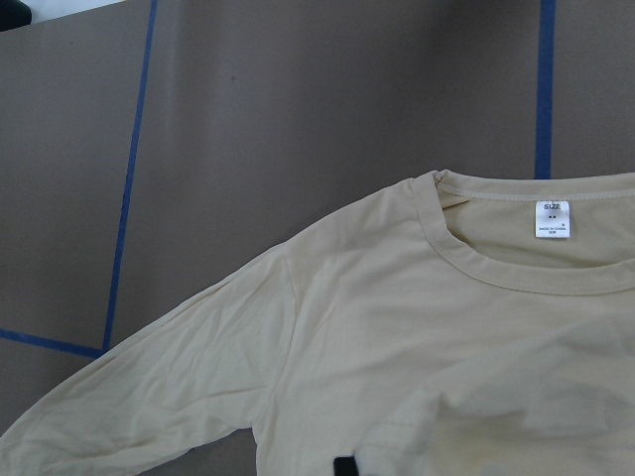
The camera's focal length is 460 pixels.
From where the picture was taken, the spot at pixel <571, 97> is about 323 millimeters away.
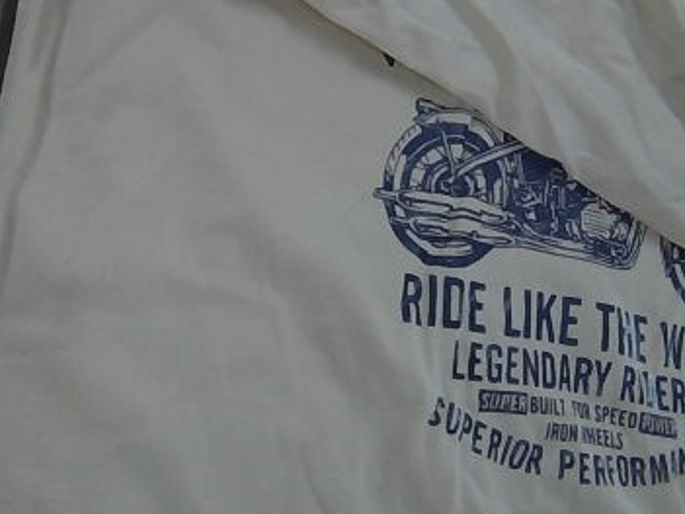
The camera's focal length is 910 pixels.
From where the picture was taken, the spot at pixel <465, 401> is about 303 millimeters away.
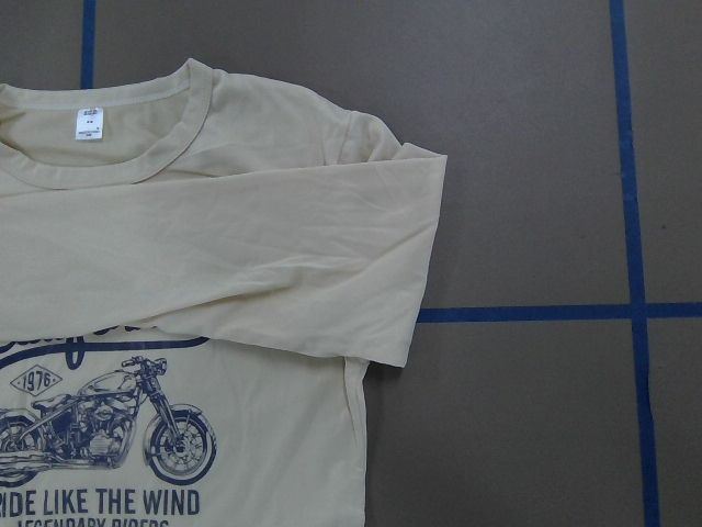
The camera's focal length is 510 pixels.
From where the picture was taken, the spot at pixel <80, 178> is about 383 millimeters away.
